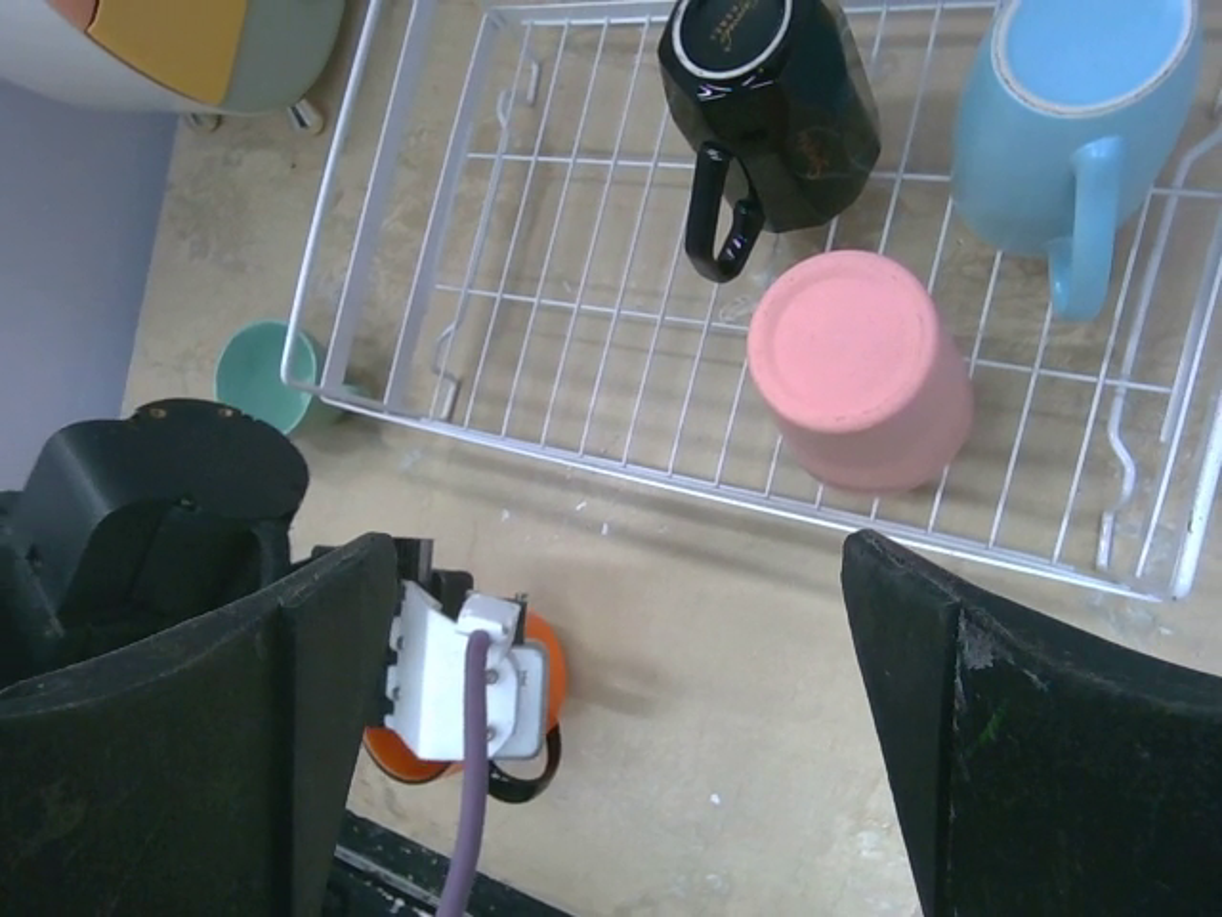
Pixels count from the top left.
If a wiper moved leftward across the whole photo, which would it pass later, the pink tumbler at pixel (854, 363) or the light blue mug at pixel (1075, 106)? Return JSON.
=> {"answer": "the pink tumbler"}
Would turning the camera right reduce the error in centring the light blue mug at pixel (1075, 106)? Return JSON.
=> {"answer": "yes"}
